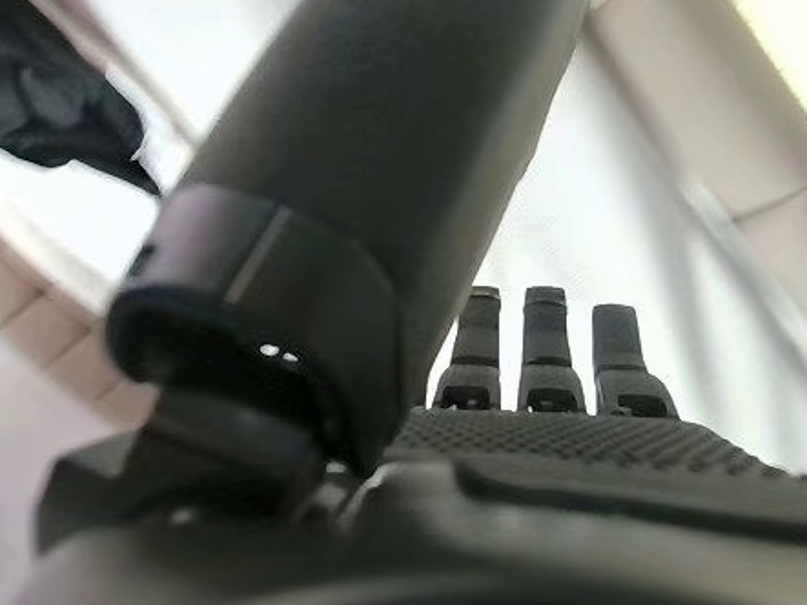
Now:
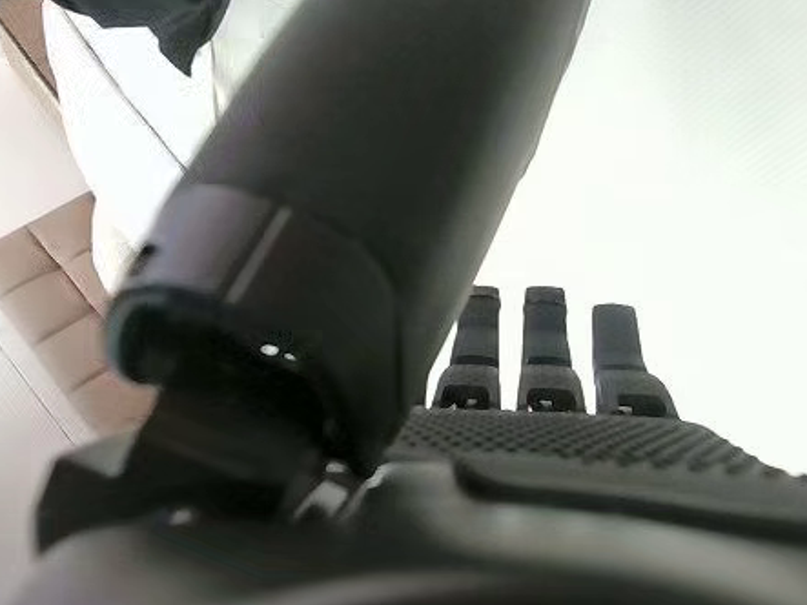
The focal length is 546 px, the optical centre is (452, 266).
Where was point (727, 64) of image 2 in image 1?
hidden
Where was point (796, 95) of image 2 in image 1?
hidden
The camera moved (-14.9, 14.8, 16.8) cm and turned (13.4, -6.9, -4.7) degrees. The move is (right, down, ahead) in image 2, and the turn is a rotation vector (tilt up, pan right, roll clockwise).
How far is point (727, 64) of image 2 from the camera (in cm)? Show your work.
Same point in image 1: hidden, so can't triangulate
Depth ≈ 33.8 cm
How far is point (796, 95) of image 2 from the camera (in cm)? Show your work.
Same point in image 1: hidden, so can't triangulate
Depth ≈ 33.0 cm
